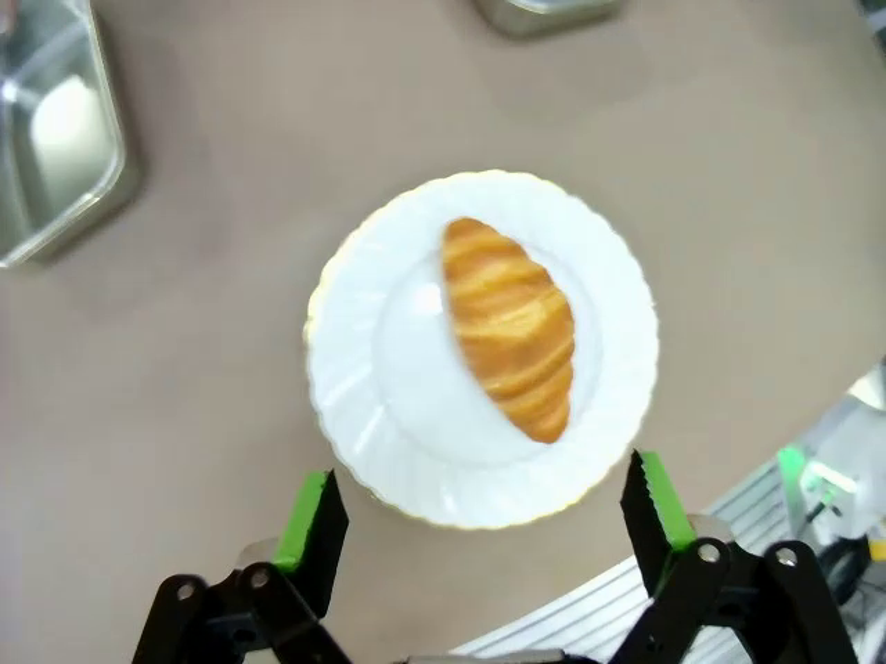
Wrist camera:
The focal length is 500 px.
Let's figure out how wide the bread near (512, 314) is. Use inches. 2.6
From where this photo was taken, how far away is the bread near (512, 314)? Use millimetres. 272
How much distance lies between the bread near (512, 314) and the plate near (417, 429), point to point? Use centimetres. 9.6
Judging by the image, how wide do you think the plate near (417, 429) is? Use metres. 0.228
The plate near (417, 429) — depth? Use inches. 12.2
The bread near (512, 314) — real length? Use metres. 0.141
